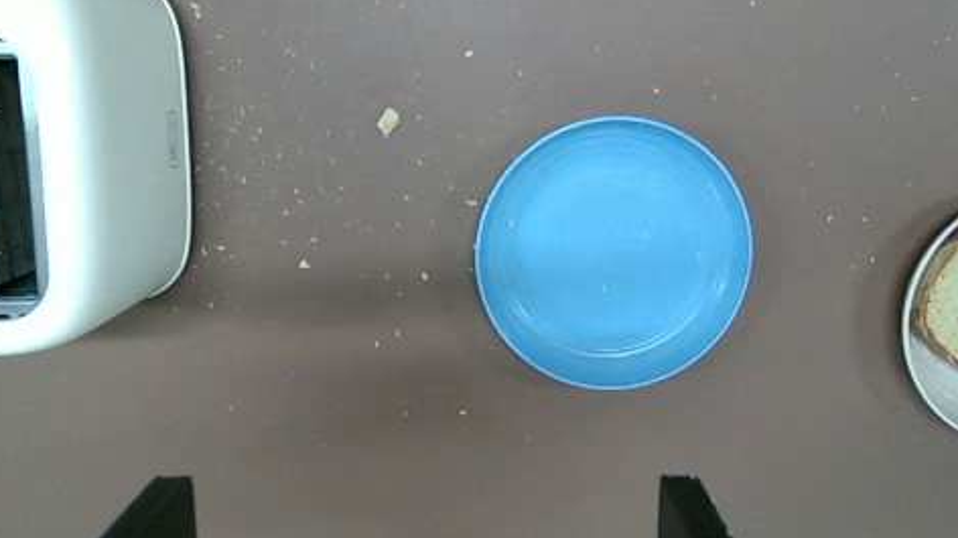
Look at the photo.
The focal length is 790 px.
[request] Before I do anything, I need to know how wide the blue plate is.
A: 19.9 cm
B: 37.8 cm
C: 71.9 cm
D: 136.7 cm
[reply] A
[request] ok so the toaster and the blue plate, which one is further away from the camera in this shot
A: the blue plate
B: the toaster
[reply] A
